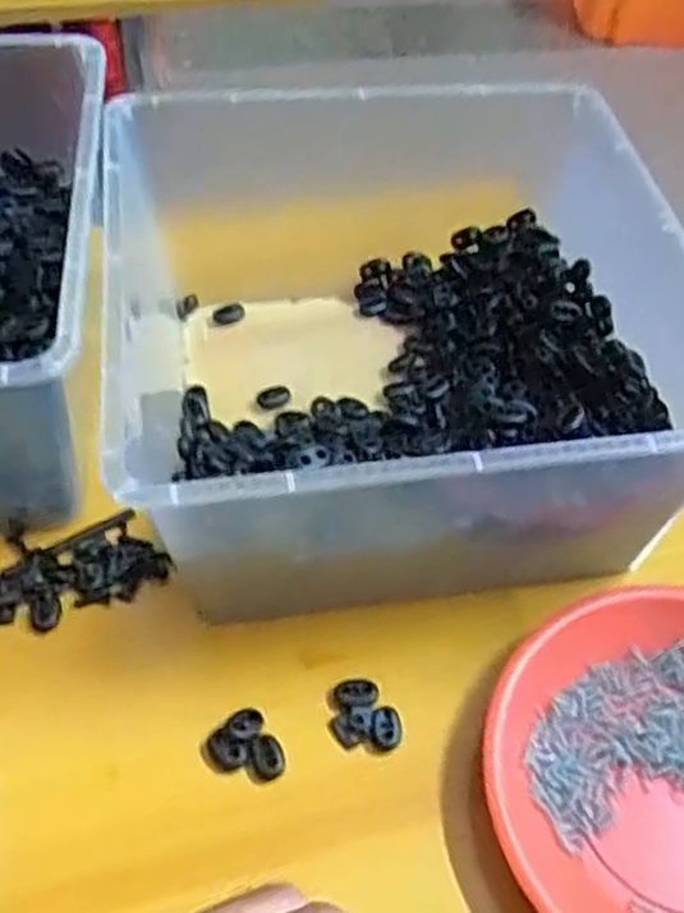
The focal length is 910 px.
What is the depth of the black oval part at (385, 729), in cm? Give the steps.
Edges: (386, 705), (386, 753)
True size ≈ 2.3 cm
Size in pixels = 753 − 705 = 48 px
Distance from the camera = focal length × true size ÷ size in pixels = 910 × 2.3 ÷ 48 = 43.6 cm
